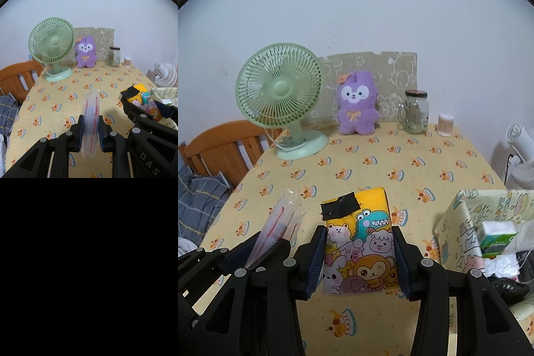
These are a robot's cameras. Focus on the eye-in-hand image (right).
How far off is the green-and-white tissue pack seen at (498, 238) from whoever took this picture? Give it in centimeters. 13.4cm
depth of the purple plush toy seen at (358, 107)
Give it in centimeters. 49.2cm
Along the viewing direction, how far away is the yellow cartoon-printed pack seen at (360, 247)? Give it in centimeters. 9.7cm
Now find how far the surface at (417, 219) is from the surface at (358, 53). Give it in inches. 21.4in
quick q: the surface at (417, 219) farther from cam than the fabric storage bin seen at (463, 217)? Yes
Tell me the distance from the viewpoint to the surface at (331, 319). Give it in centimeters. 15.0cm
